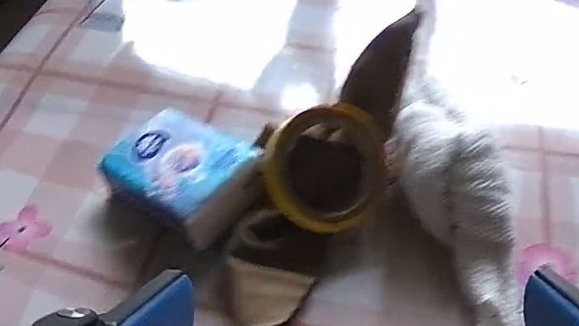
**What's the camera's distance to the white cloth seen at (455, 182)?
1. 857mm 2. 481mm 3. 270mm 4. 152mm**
3.

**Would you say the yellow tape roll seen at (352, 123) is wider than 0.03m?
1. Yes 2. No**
1.

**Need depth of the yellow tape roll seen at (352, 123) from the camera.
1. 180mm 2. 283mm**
2.

